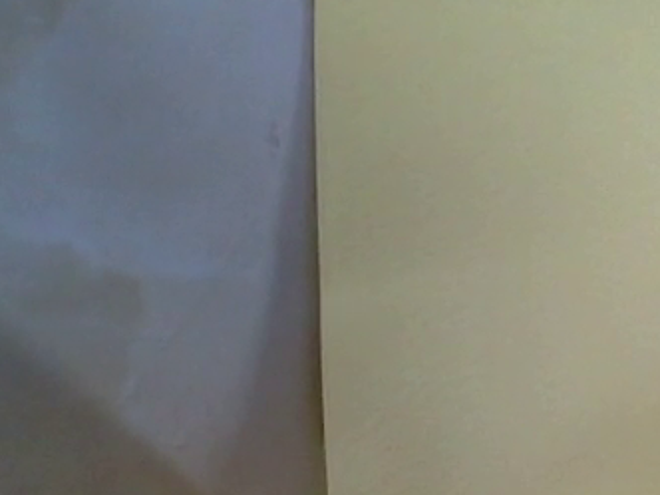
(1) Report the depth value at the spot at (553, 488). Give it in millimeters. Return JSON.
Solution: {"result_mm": 109}
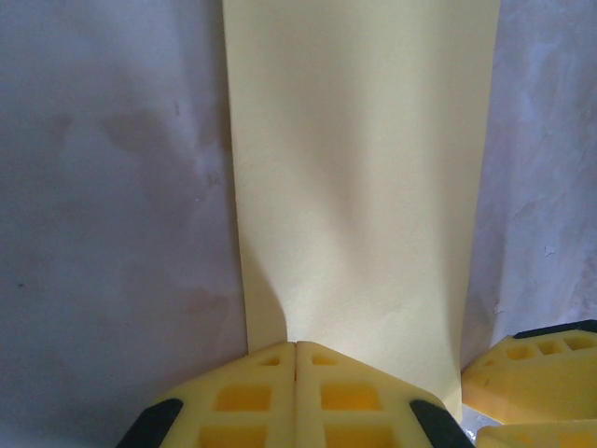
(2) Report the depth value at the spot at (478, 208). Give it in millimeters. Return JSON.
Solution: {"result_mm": 135}
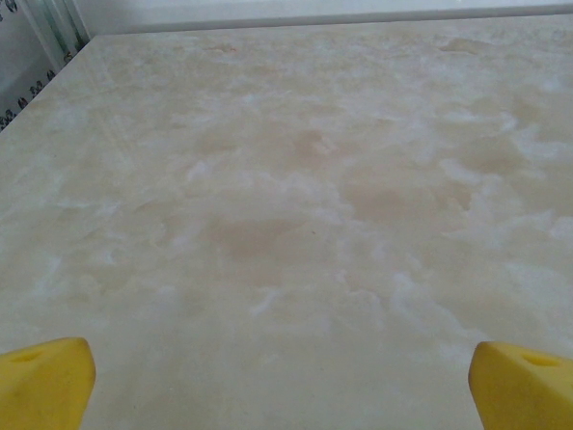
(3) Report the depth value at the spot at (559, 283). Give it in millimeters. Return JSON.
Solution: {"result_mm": 169}
